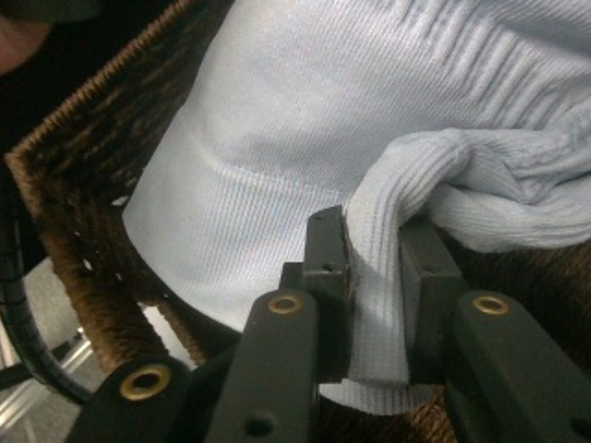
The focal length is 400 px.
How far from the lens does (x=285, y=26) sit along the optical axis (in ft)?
0.367

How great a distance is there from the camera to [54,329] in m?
1.140

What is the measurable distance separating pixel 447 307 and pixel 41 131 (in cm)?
20.0

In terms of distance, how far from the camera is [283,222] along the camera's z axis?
12.6 cm

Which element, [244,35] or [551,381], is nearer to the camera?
[551,381]

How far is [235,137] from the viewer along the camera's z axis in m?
0.124

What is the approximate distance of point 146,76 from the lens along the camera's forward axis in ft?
0.685

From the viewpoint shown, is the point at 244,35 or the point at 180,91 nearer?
the point at 244,35

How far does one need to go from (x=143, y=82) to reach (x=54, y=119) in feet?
0.145

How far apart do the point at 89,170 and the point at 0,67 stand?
0.346ft

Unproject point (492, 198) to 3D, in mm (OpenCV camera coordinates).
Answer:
(51, -6, 101)

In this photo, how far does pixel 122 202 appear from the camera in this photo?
0.769 feet

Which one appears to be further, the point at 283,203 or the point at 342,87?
the point at 283,203

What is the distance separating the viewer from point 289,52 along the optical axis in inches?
4.87

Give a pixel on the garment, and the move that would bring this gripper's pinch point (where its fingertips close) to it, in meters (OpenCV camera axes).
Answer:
(449,102), offset (0.021, -0.036, -0.016)

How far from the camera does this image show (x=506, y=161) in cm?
9.4

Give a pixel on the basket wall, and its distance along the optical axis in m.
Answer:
(72,194), 0.206 m

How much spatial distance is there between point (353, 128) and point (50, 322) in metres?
1.295

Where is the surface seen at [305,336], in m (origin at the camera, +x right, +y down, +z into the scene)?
(0.002, 0.018, 0.063)
